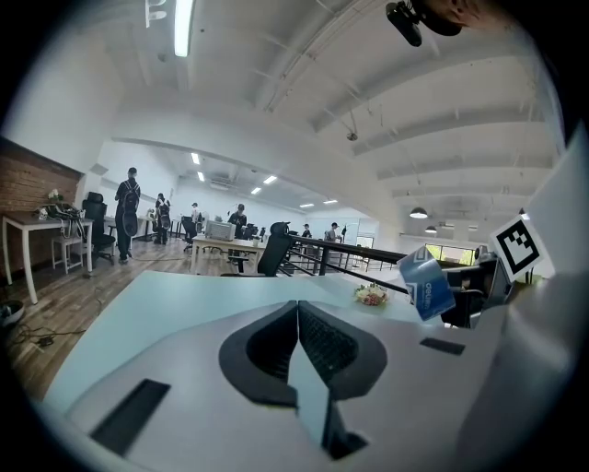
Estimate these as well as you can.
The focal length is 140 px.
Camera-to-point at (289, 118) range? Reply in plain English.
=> It's about 2.51 m away.
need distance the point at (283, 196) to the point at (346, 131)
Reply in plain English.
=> My estimate is 3.17 m.
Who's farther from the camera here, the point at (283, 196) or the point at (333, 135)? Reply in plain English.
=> The point at (283, 196) is further.
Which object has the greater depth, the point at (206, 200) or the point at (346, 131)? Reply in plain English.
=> The point at (206, 200) is deeper.
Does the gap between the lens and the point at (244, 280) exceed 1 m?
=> No
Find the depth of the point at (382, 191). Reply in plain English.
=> I'd say 4.48 m.
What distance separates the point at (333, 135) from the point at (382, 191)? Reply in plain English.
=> Around 2.86 m, point to point.
